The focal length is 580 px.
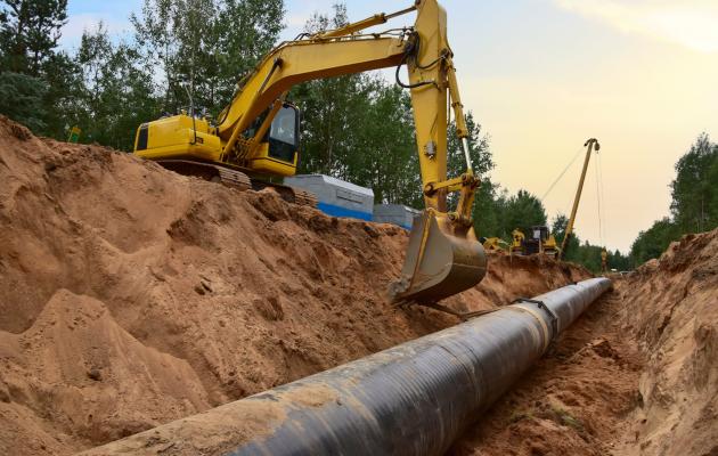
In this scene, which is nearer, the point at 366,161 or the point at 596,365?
the point at 596,365

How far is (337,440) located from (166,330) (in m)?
2.66

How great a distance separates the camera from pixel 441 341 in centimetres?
460

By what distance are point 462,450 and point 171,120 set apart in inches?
342

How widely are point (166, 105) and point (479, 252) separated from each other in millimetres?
29996

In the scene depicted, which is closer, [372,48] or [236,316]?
[236,316]

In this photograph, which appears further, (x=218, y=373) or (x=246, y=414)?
(x=218, y=373)

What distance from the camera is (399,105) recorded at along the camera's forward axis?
4266 centimetres

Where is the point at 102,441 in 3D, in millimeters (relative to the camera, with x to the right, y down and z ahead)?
(-1608, 1337, 3598)

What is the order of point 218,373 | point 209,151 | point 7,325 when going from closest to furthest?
point 7,325 < point 218,373 < point 209,151

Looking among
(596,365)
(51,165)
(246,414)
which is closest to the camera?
(246,414)

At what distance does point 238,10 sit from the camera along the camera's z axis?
3516 cm

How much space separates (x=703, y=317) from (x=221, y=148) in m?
8.69

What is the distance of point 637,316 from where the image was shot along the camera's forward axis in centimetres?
1141

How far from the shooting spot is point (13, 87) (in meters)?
21.2

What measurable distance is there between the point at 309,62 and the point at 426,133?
2738 millimetres

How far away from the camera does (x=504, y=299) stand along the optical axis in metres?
15.3

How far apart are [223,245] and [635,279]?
49.5 feet

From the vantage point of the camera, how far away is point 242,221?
7.27m

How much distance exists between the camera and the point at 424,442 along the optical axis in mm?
3434

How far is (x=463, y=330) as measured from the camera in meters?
5.30

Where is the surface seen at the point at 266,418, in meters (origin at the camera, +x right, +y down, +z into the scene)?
(-0.42, 0.86, 2.58)

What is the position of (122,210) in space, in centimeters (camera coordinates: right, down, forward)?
(-245, -18, 595)
